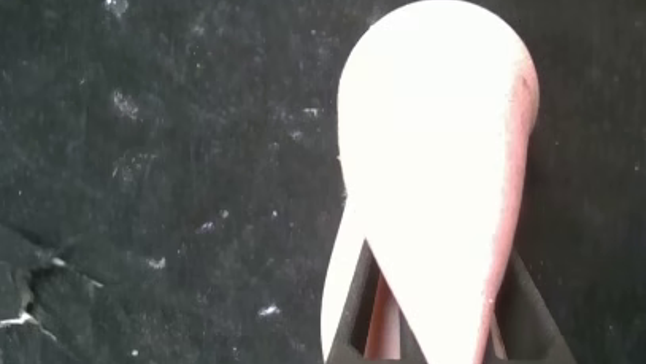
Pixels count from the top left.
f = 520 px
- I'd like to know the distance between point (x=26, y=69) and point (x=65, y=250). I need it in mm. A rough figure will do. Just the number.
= 55
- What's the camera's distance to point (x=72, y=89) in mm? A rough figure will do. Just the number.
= 163
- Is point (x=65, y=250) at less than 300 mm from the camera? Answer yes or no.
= yes
